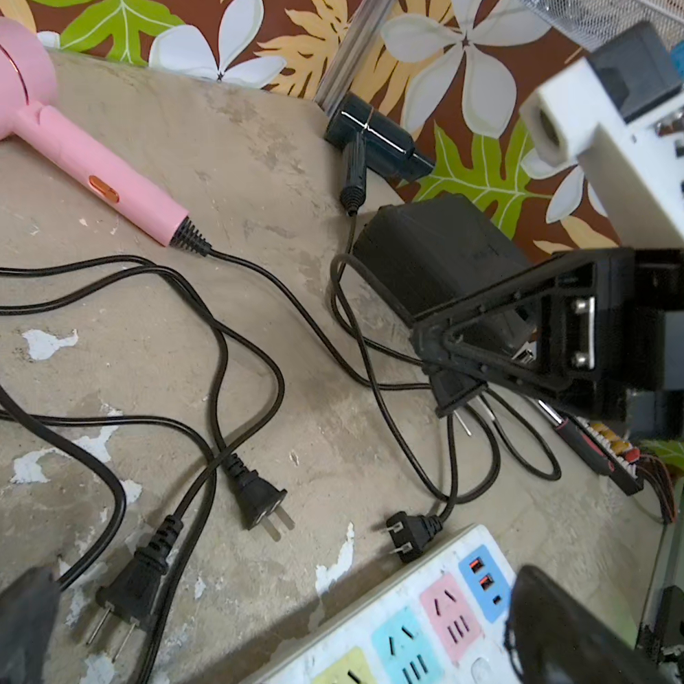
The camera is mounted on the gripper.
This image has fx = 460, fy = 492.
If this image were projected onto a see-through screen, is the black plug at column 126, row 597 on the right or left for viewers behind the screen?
right
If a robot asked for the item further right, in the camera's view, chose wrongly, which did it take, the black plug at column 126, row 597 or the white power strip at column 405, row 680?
the black plug
